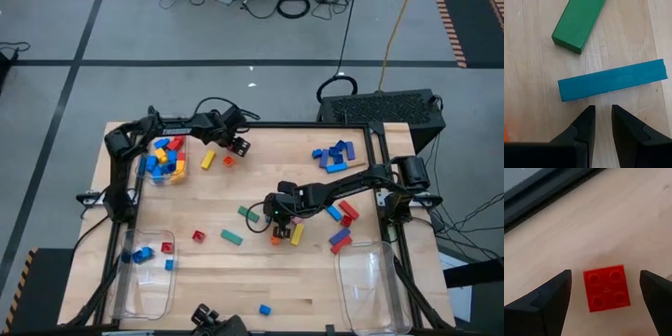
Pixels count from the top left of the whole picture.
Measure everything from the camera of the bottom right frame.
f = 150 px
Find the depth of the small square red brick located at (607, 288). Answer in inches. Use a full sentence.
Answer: The distance between the lens and the small square red brick located at (607, 288) is 4.3 inches.
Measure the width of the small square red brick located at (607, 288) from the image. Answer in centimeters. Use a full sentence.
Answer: The width across the small square red brick located at (607, 288) works out to 2.9 centimeters.
